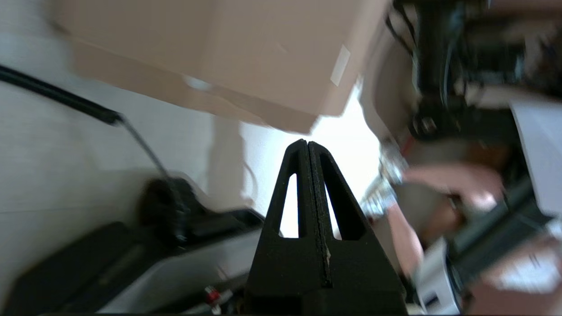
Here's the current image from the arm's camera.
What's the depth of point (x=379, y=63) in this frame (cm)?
I'd estimate 109.7 centimetres.

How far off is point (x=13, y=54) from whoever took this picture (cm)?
It's about 41.8 centimetres away.

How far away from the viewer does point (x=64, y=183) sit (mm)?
That's 533 millimetres.

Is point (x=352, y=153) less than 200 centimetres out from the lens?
Yes.

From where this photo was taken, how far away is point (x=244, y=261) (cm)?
Close to 53.1 centimetres.

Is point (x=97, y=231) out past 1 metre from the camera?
No.

